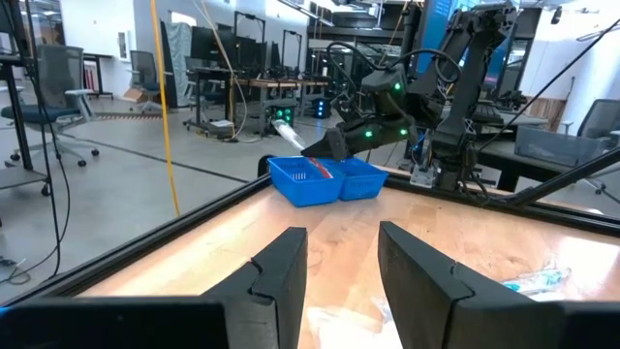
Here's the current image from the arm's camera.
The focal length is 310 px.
To aim straight at the black frame rail seen at [145, 246], how far up or down in the gripper's own frame should the gripper travel, in millimetres? Digits only. Count up as positive.
-168
Along the gripper's forward direction, how far do the fingertips have left to the black frame rail seen at [145, 246], in millimetres? Digits only.
255
